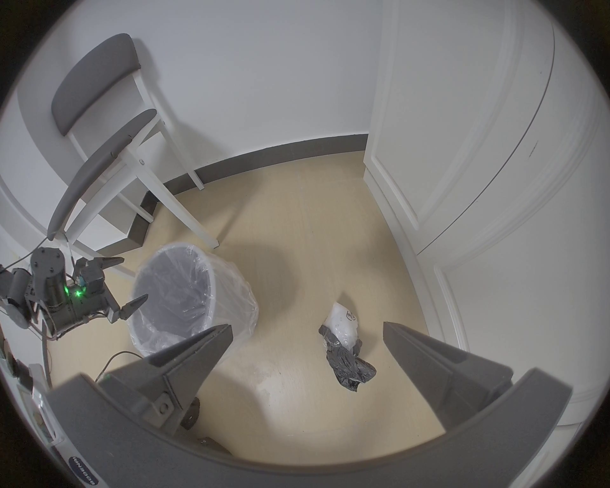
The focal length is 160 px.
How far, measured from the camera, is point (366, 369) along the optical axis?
0.257 metres

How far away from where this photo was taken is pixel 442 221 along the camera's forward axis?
0.886 ft

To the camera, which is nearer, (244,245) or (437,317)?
(437,317)

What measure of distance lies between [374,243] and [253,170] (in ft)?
2.051

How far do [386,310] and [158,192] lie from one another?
65.9 cm

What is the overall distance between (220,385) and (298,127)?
3.100ft

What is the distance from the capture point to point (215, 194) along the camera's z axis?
26.58 inches

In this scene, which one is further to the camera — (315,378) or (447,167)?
(315,378)

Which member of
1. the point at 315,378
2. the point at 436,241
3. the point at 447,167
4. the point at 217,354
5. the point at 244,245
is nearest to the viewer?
the point at 217,354

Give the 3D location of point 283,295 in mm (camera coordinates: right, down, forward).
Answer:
(-64, 146, 458)

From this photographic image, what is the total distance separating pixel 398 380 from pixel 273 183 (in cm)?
81.2

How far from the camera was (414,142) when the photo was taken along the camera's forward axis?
285 mm

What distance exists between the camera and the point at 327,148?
70.1 centimetres

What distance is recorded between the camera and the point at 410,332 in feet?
0.228

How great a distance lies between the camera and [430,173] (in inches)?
10.66

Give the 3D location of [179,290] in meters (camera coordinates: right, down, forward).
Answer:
(-0.294, 0.106, 0.318)

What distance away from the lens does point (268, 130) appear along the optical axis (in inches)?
23.00

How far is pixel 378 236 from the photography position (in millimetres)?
520

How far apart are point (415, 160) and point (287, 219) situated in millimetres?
427

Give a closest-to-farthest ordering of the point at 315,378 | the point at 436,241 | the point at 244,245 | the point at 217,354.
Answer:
the point at 217,354 → the point at 436,241 → the point at 315,378 → the point at 244,245

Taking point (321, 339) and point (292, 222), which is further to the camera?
point (292, 222)

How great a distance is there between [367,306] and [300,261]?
0.771 ft

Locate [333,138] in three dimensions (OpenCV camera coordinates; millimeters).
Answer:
(129, -480, 662)
